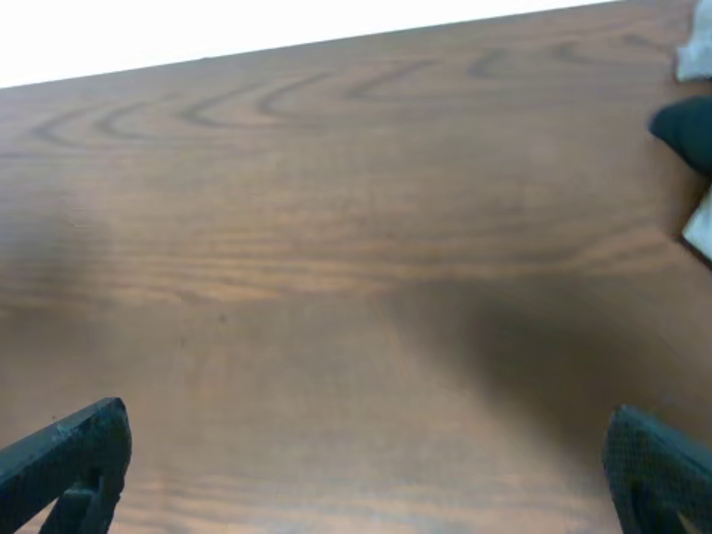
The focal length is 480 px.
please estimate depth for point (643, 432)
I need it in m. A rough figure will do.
~0.08 m

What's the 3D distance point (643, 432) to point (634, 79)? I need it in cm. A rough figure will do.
~50 cm

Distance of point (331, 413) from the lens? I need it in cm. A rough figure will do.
~36 cm

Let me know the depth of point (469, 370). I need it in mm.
~361 mm

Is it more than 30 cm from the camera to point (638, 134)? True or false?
True

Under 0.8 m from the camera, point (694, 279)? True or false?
True

